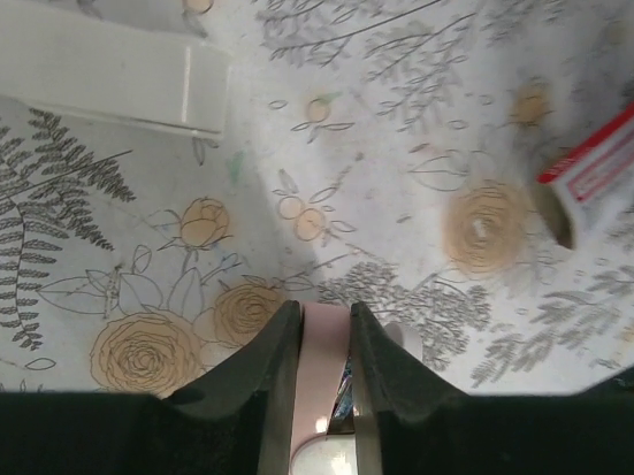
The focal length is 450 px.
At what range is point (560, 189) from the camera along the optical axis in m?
0.171

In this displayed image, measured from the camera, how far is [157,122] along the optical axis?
0.124 metres

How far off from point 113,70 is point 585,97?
0.181m

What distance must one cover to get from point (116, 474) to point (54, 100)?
4.22 inches

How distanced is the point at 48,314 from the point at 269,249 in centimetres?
8.1

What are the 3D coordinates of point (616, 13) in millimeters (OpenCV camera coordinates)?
(123, -93, 181)

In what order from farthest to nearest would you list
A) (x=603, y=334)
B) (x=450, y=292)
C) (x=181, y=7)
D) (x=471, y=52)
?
(x=603, y=334), (x=450, y=292), (x=471, y=52), (x=181, y=7)

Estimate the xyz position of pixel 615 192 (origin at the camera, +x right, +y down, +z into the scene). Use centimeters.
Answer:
(12.1, -1.8, 17.6)

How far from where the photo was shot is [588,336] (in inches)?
8.58

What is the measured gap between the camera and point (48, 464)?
3.1 centimetres

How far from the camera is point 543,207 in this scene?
194mm

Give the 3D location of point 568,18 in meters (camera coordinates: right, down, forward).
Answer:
(0.101, -0.088, 0.177)

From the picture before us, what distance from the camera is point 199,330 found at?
172 mm

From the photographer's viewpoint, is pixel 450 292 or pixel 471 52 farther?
pixel 450 292

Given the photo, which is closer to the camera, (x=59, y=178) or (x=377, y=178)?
(x=59, y=178)

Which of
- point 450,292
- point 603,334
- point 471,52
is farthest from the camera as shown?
point 603,334

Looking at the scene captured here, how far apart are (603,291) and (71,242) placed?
0.234 metres

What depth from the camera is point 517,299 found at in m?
0.202

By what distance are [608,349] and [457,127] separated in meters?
0.147

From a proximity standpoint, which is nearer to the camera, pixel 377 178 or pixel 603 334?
pixel 377 178

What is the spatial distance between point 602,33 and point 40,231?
0.228 metres

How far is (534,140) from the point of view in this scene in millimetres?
186

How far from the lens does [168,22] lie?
14.7cm
